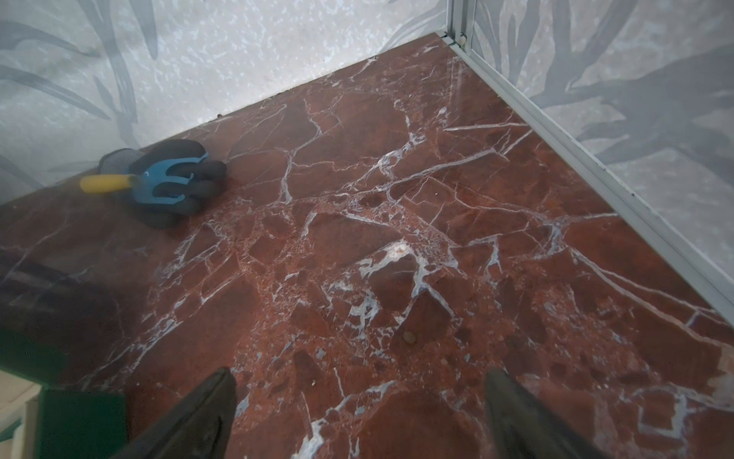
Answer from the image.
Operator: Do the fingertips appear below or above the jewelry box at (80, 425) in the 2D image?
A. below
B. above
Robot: B. above
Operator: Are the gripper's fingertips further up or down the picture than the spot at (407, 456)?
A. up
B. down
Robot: A. up
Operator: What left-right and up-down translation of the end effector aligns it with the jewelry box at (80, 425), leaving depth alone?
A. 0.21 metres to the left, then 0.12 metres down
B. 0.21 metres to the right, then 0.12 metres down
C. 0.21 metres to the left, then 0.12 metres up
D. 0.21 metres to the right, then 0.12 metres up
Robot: A. 0.21 metres to the left, then 0.12 metres down
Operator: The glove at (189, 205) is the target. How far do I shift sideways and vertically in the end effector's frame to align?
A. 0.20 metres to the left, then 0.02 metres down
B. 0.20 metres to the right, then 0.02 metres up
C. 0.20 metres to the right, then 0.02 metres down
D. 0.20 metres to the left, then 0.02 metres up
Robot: A. 0.20 metres to the left, then 0.02 metres down
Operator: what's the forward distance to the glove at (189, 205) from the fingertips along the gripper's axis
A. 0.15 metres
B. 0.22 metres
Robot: B. 0.22 metres
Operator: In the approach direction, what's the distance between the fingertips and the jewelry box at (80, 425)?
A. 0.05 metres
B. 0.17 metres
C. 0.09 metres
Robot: A. 0.05 metres
